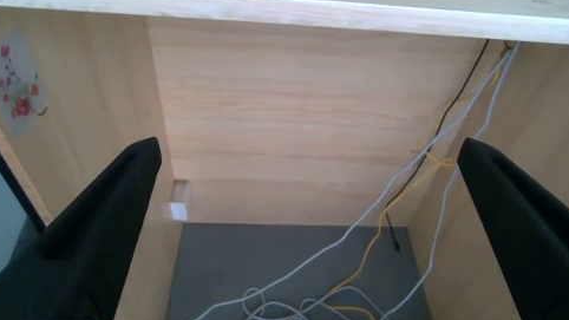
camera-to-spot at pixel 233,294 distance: 43.2 in
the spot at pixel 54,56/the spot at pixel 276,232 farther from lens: The spot at pixel 276,232
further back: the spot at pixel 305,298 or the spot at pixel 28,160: The spot at pixel 305,298
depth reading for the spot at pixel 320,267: 45.9 in
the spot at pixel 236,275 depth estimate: 44.6 in
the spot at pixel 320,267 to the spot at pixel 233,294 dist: 10.3 in
